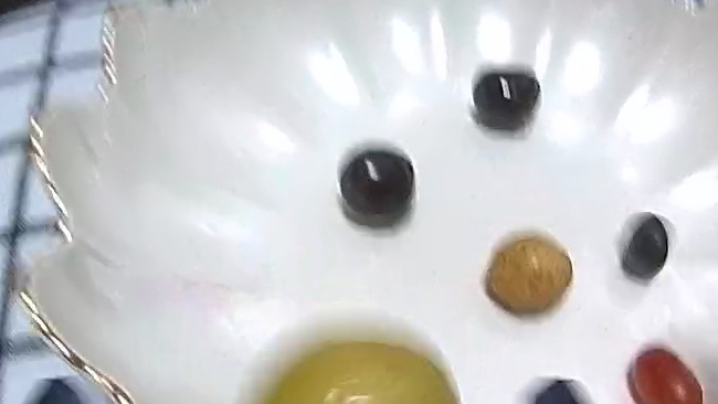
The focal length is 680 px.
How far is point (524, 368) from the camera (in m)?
0.205
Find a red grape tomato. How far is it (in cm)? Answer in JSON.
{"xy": [666, 387], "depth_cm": 18.1}
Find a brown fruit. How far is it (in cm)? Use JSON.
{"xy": [528, 275], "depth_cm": 20.4}
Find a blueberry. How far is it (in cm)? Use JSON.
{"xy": [644, 244], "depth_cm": 21.5}
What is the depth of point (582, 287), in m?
0.225
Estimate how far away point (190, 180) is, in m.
0.242
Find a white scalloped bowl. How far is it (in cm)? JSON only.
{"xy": [426, 32], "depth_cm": 29.2}
